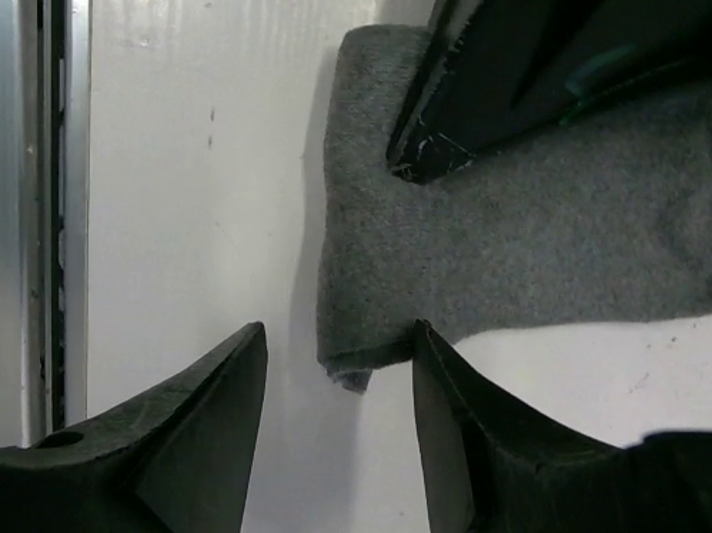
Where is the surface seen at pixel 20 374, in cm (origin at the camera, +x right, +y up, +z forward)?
(-10.3, -3.3, 17.1)

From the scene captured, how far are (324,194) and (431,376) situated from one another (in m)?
0.079

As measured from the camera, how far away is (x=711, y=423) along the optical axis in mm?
221

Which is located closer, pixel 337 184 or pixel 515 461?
pixel 515 461

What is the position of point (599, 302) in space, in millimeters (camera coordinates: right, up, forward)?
(86, -13, 198)

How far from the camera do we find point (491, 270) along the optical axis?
0.598 ft

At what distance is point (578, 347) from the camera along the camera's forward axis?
0.202 m

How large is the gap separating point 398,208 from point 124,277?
8.5 centimetres

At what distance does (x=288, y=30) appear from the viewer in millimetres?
159

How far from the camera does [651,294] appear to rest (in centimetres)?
19.9

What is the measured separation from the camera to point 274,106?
164mm

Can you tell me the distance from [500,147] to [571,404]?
109 millimetres

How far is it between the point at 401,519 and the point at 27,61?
193mm

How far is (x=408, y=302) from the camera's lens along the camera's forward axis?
0.177 metres

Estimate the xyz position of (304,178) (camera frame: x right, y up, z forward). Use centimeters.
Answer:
(-1.6, 2.7, 17.1)

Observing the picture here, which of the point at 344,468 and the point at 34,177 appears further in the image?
the point at 344,468

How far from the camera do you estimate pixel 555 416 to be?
208 mm

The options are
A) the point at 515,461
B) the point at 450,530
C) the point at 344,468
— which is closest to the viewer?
the point at 515,461

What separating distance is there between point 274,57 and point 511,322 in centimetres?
11.4

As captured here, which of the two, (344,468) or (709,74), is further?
(344,468)

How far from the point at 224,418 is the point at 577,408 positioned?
0.150 meters

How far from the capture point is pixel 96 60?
0.153 meters

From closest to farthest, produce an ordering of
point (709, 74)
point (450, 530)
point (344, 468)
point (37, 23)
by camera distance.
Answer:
1. point (450, 530)
2. point (709, 74)
3. point (37, 23)
4. point (344, 468)
